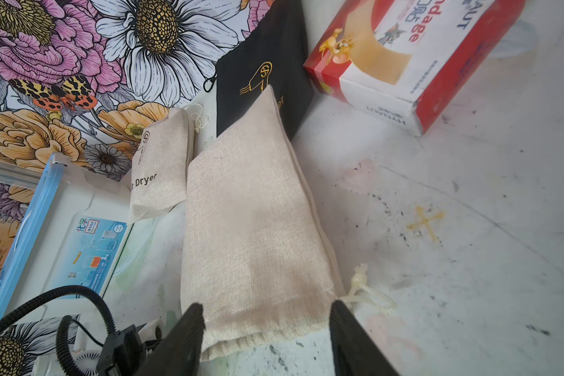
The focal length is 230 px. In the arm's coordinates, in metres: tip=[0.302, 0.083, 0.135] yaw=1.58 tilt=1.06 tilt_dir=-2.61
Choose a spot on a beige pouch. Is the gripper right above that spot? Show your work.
Beige pouch: pixel (259, 264)
Where the gripper would land: (370, 300)
Gap right in the image ≈ -0.070 m
Gap up in the image ≈ 0.026 m
Image right, in the arm's axes = (cos(yaw), sin(yaw)) = (cos(1.58), sin(1.58)) = (-0.009, 1.000)
Image up, in the arm's axes = (-sin(yaw), cos(yaw)) = (-1.000, -0.009)
Move = gap right · image right + gap up · image up = -0.070 · (-0.009, 1.000) + 0.026 · (-1.000, -0.009) = (-0.025, -0.070) m
New position = tip + move = (0.302, 0.083) + (-0.025, -0.070) = (0.277, 0.013) m
Length of the move = √((-0.025)² + (-0.070)²) = 0.074 m
Lined up (within 0.02 m)? 0.074 ≥ 0.02, so no
